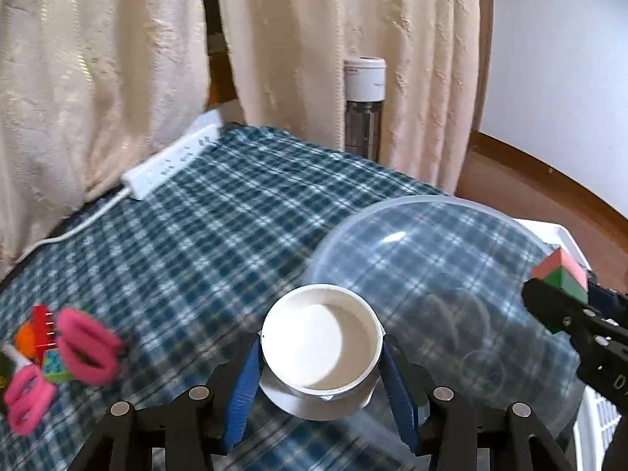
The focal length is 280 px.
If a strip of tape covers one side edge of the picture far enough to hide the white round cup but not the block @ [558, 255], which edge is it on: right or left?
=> left
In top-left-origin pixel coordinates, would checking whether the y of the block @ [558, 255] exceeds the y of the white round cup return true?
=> no
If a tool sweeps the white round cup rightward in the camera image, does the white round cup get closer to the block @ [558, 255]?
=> yes
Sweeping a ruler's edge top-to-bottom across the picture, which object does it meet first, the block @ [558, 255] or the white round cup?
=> the block
